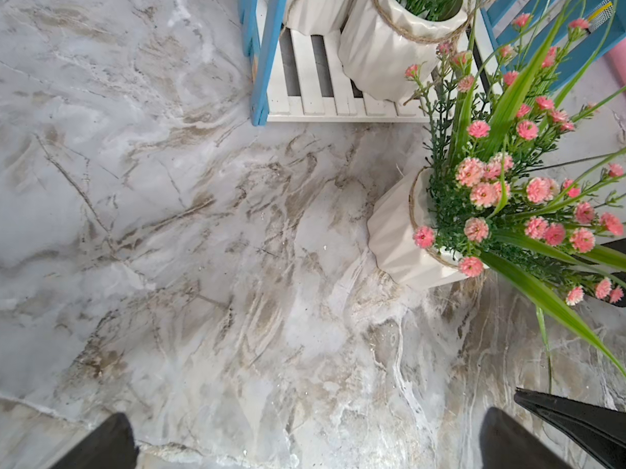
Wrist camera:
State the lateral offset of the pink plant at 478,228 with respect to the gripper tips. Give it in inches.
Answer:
Right: 3.9 inches
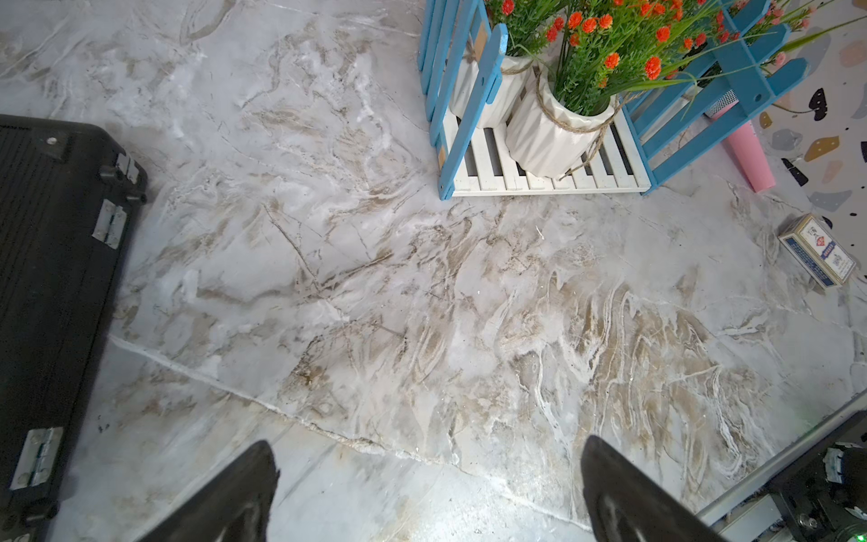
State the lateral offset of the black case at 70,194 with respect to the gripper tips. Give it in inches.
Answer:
Left: 10.2 inches
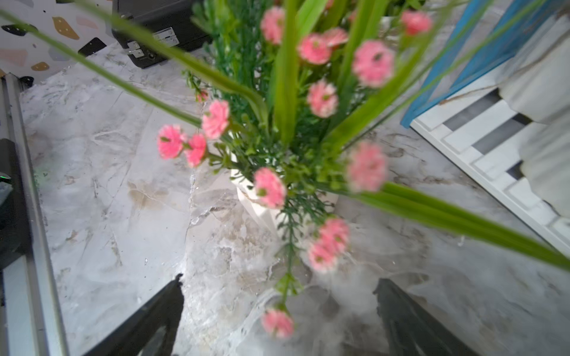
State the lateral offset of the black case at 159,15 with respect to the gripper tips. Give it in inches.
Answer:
Left: 7.3 inches
